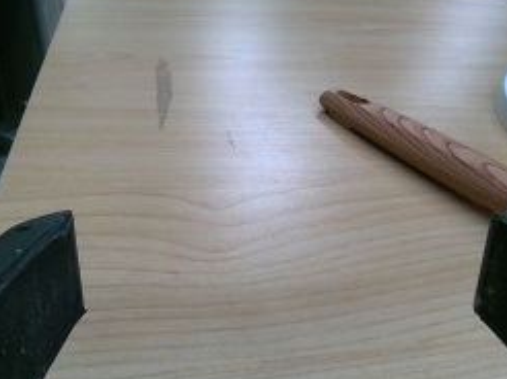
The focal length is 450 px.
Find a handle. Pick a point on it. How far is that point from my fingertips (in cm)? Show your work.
Where the fingertips would meet: at (272, 232), depth ≈ 11.2 cm
Handle: at (456, 165), depth ≈ 20.0 cm
Ahead = object depth − fingertip depth = 20.0 − 11.2 = 8.8 cm
Right of the fingertips ≈ 9.1 cm
Down from the fingertips ≈ -2.8 cm
Distance = √(ahead² + right² + down²) = √(8.8² + 9.1² + (-2.8)²) = 13.0 cm
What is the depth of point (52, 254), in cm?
8.3
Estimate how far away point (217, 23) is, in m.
0.352
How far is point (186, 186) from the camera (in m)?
0.198
